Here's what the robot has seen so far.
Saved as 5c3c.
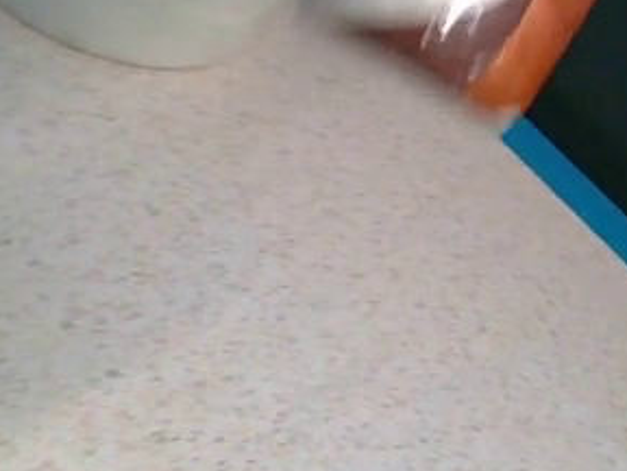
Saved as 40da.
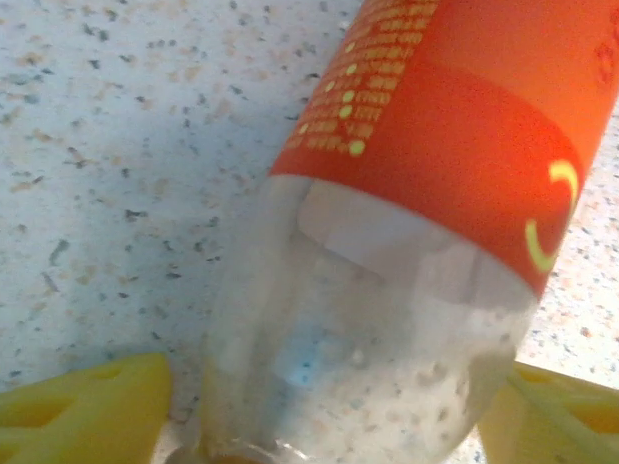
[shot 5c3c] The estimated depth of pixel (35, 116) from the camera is 18.8 in.
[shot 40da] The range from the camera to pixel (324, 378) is 2.6 in.
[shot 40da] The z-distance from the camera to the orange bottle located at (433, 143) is 2.6 in.
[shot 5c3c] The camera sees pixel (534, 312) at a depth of 22.1 in.
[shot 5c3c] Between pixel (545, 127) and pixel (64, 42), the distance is 16.0 in.
